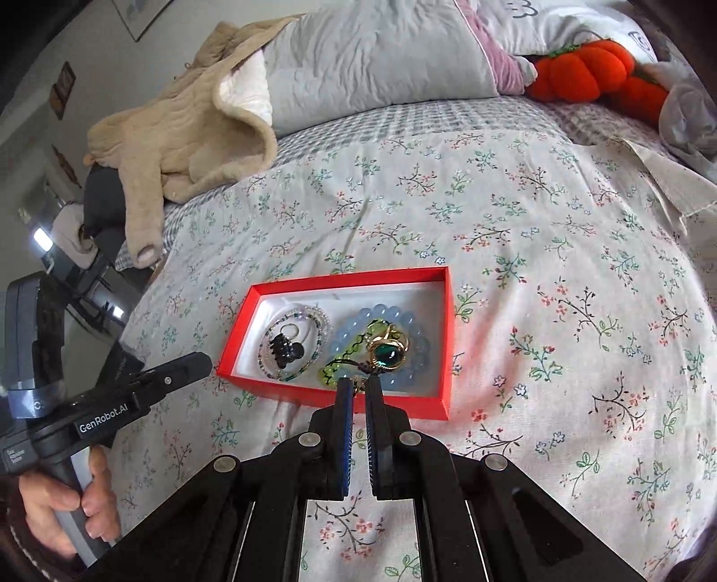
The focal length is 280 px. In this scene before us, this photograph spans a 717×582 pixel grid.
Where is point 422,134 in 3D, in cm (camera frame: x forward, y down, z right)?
(35.9, -28.5, 9.8)

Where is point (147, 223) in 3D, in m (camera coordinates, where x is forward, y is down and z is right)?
(0.662, -0.299, -0.688)

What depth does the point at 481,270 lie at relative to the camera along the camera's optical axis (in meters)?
0.232

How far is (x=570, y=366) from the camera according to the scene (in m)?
0.159

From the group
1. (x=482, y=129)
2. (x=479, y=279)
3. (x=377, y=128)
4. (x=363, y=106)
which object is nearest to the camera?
(x=479, y=279)

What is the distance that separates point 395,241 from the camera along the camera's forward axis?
0.285 meters

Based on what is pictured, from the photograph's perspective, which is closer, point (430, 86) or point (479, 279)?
point (479, 279)

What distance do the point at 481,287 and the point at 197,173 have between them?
90.8 centimetres

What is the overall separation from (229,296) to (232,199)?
26.9 centimetres

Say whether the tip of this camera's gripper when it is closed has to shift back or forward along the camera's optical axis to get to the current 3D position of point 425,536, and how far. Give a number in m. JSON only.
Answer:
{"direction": "back", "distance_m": 0.082}

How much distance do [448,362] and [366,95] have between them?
0.648m

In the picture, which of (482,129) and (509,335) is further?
(482,129)

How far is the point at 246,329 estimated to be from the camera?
0.779ft

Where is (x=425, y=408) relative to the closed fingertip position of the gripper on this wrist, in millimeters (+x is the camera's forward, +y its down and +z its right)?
(26, 19, 38)

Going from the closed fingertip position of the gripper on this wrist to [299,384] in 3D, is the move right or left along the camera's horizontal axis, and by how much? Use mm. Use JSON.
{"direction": "left", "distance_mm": 46}

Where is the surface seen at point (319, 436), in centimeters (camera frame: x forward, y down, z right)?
(7.8, 3.7, -1.2)

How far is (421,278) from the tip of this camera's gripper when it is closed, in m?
0.099

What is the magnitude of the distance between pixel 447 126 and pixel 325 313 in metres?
0.376

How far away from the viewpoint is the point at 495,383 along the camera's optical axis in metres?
0.178

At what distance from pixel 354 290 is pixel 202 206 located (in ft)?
1.833

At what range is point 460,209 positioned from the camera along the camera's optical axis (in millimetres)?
302

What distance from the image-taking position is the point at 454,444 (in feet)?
0.536

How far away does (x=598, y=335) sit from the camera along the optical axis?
16.1 centimetres

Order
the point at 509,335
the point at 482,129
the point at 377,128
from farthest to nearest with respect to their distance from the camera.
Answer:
the point at 377,128 > the point at 482,129 > the point at 509,335

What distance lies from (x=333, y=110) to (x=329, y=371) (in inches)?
26.29

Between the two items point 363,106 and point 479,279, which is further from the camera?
point 363,106

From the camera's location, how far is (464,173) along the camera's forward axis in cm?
31.6
